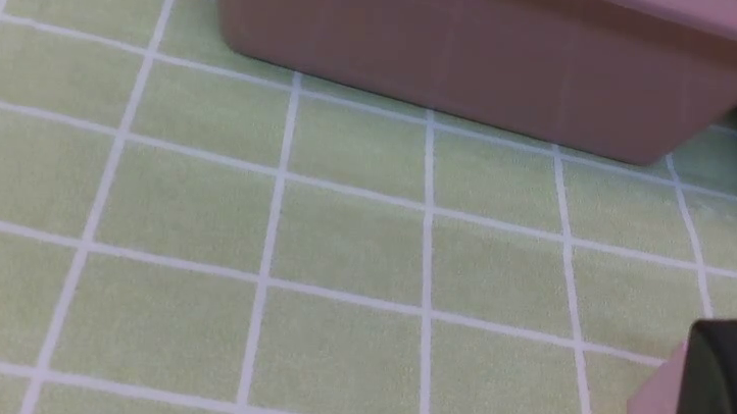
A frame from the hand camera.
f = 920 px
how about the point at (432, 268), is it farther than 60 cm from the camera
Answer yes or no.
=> No
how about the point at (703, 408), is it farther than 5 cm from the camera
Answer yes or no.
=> Yes
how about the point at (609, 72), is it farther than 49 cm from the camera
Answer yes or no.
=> No
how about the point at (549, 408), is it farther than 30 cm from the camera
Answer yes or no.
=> No
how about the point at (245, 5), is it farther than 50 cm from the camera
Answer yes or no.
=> No
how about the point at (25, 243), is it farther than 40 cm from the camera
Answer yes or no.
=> No
